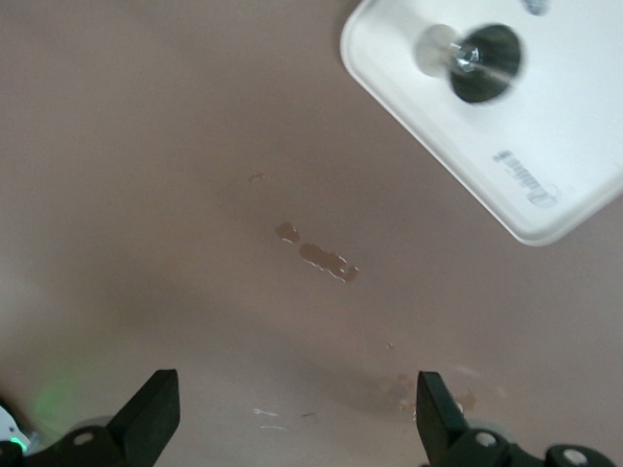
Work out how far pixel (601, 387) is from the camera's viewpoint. 21.9 in.
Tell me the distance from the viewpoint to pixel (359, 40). 13.6 in.
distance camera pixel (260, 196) 16.6 in.
